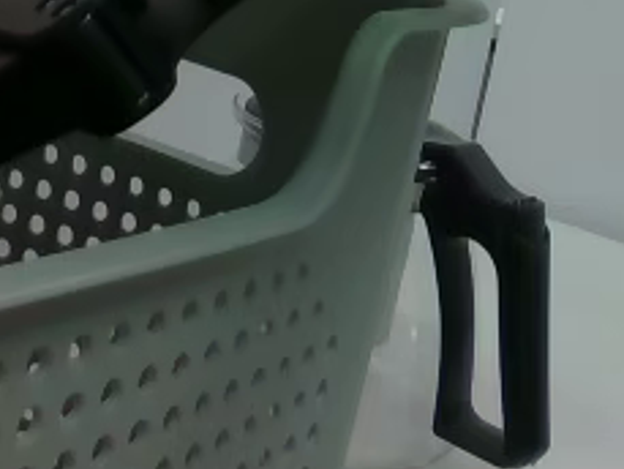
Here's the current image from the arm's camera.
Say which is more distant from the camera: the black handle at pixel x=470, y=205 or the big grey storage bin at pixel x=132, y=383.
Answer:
black handle
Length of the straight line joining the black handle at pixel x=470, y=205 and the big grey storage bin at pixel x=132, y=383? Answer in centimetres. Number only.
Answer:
27.7
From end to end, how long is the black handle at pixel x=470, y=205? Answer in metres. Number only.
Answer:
0.104
